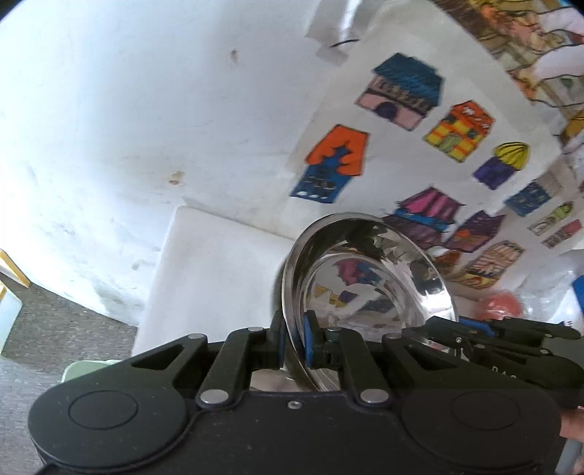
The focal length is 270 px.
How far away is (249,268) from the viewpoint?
0.236 meters

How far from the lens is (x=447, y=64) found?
0.117 meters

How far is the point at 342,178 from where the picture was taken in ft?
0.675

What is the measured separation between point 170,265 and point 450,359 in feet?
0.682

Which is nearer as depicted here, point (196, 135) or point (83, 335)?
point (196, 135)

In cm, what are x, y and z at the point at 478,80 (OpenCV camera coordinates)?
(11.7, -10.9, 11.9)

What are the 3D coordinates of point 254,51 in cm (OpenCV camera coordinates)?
(-2.5, -11.9, 12.9)

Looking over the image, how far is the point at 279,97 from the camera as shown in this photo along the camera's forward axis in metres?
0.155

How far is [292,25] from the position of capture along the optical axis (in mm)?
114

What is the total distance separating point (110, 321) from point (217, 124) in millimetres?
780

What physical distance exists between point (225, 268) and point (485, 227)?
9.95 inches

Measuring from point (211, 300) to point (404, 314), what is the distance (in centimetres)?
16.3

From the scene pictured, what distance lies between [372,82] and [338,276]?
0.145 meters

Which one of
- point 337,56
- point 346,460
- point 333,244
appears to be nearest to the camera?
point 346,460

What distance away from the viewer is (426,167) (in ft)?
0.604

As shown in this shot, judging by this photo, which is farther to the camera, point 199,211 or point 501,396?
point 199,211

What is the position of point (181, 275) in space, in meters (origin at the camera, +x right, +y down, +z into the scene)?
(-0.093, 0.020, 0.210)

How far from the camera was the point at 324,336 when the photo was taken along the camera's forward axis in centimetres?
11.0

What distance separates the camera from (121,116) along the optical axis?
0.545 ft

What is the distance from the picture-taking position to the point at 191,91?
0.502ft

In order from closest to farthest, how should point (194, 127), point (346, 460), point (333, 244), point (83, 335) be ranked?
point (346, 460)
point (194, 127)
point (333, 244)
point (83, 335)

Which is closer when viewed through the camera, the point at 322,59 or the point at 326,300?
the point at 322,59

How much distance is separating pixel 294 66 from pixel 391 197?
0.423 ft
